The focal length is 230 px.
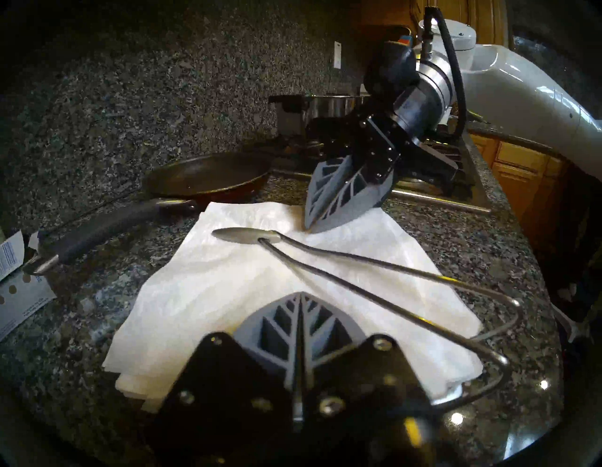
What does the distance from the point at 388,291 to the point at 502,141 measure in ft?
6.367

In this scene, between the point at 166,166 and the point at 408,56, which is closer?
the point at 408,56

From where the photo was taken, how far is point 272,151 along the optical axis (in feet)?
1.679

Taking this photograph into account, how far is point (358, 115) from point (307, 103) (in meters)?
0.245

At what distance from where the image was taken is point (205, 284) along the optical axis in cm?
13.4

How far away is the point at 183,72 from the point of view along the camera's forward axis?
15.79 inches

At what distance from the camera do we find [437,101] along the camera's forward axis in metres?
0.200

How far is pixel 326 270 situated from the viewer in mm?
151

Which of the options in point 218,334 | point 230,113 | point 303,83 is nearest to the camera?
point 218,334

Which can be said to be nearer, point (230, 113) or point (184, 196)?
point (184, 196)

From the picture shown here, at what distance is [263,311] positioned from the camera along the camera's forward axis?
97 mm

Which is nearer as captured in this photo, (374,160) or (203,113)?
(374,160)

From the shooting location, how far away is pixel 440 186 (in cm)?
18.2

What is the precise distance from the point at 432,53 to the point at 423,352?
28.0 centimetres

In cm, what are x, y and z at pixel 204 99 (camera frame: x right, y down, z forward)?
(-20.9, -29.4, 46.3)

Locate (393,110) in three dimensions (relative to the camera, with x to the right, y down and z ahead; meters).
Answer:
(0.079, -0.105, 0.183)

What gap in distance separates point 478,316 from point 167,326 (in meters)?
0.219

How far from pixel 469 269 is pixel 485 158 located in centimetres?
180.8

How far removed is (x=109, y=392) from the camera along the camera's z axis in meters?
0.116

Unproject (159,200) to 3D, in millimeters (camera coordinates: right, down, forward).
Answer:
(-161, -38, 247)

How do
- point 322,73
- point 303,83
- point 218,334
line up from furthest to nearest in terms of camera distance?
point 322,73, point 303,83, point 218,334

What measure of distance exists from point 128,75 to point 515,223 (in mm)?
657

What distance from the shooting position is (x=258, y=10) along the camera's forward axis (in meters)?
0.493
